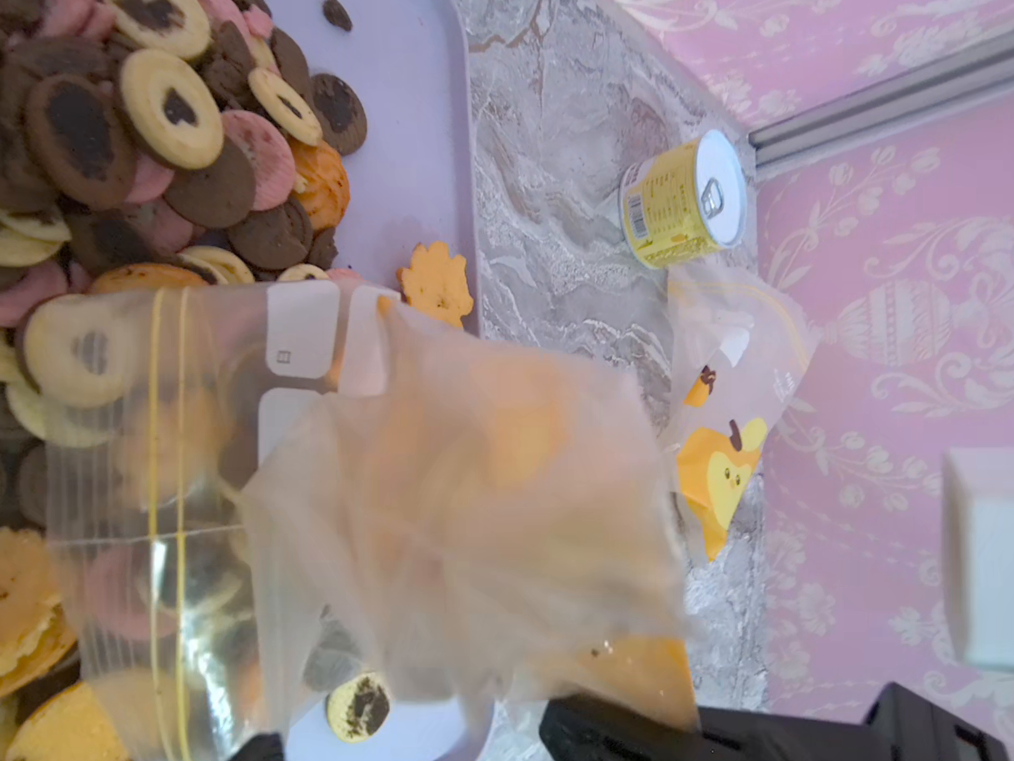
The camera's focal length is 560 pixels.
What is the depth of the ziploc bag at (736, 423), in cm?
40.7
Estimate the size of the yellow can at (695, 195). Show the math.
True size ≈ 9.6 cm
Edge pixels: (622, 218), (745, 181)
Size in pixels = sqrt((745 - 622)^2 + (218 - 181)^2) = 128 px
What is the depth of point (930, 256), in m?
0.547
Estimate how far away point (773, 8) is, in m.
0.458
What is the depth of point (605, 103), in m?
0.403
